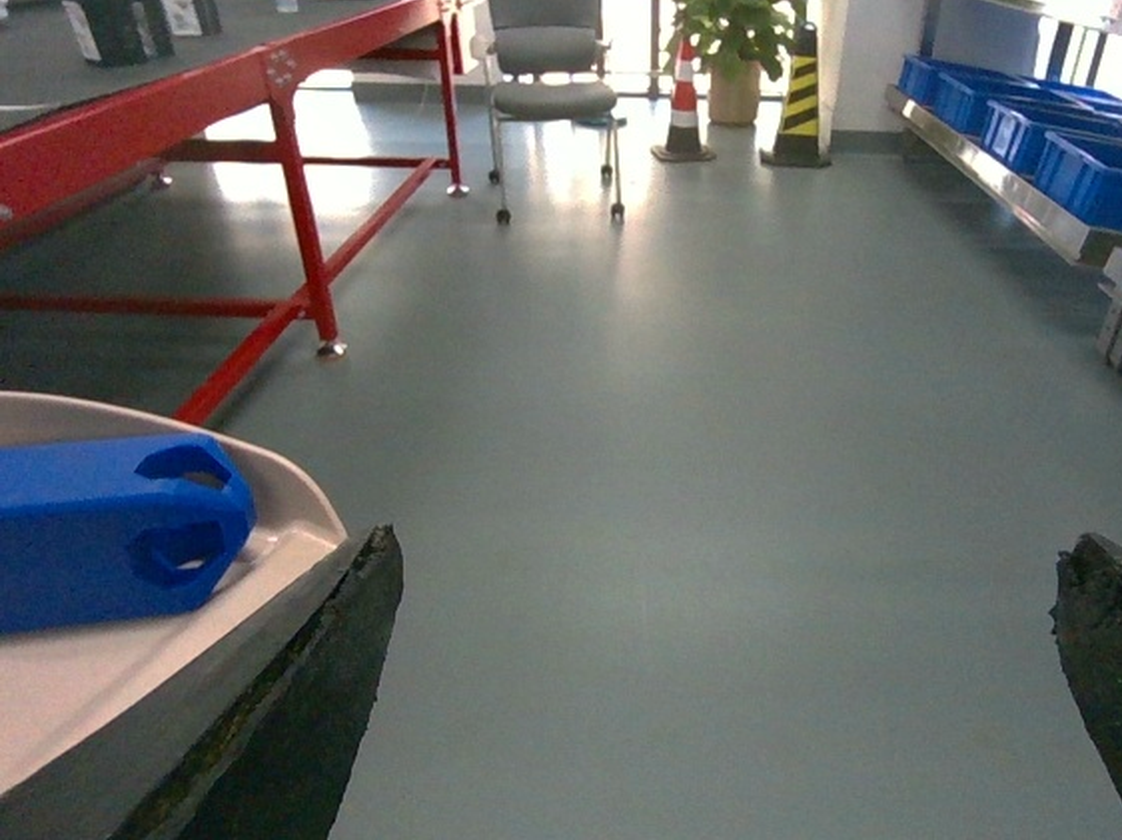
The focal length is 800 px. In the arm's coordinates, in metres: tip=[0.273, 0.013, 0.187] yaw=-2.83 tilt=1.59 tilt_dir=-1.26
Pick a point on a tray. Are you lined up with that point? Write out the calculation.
Tray: at (118, 659)
Where the gripper would land, going straight down: below the image
Gap right in the image ≈ -0.175 m
Gap up in the image ≈ 0.090 m
Image right, in the arm's axes = (cos(yaw), sin(yaw)) = (cos(-2.83), sin(-2.83)) = (-0.952, -0.307)
Image up, in the arm's axes = (-sin(yaw), cos(yaw)) = (0.307, -0.952)
Move = gap right × image right + gap up × image up = -0.175 × (-0.952, -0.307) + 0.090 × (0.307, -0.952) = (0.194, -0.032) m
Goal = tip + move = (0.273, 0.013) + (0.194, -0.032) = (0.467, -0.019) m
Distance to move = √(0.194² + (-0.032)²) = 0.197 m
Lined up (within 0.02 m)? 0.197 ≥ 0.02, so no
